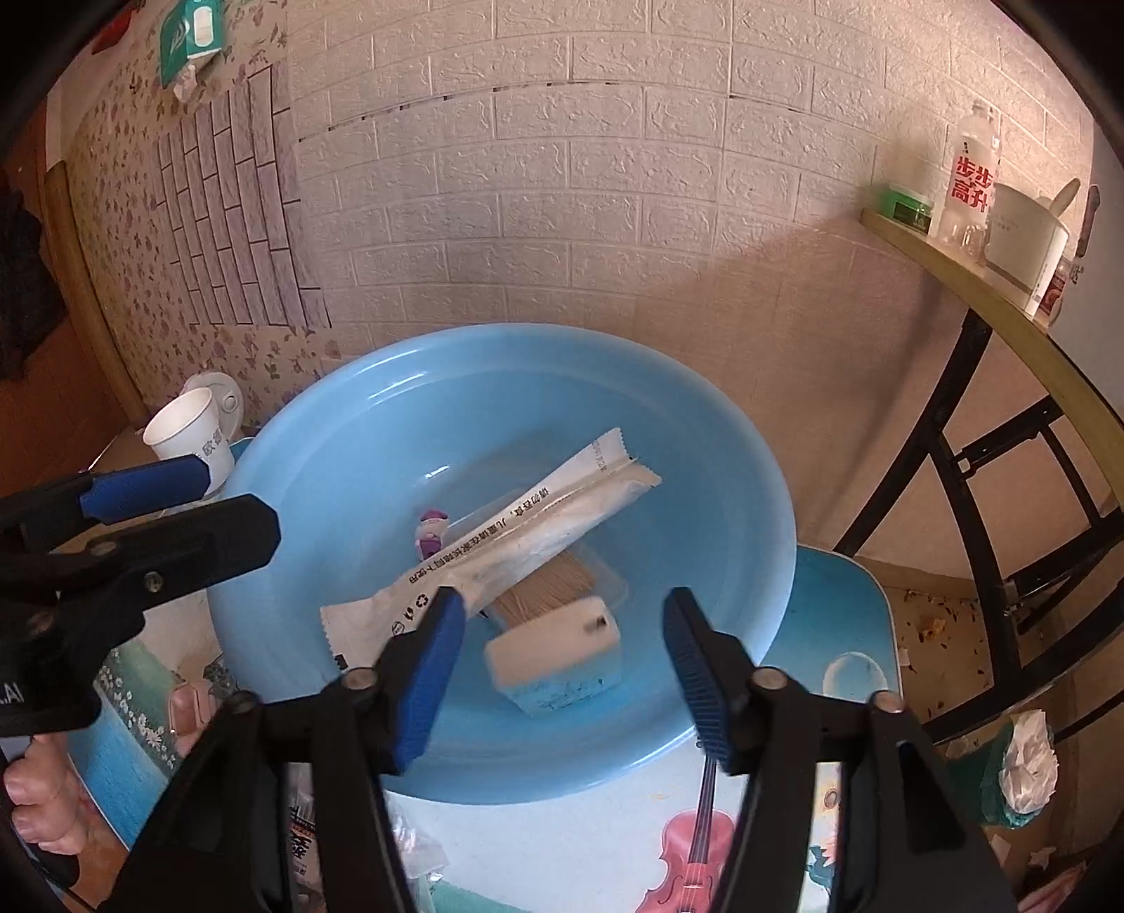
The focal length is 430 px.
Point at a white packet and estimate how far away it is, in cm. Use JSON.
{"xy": [598, 480], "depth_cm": 22.3}
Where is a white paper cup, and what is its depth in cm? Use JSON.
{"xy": [197, 416], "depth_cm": 23.1}
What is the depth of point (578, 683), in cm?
14.6
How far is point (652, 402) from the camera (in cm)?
23.4
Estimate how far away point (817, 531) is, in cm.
76.8
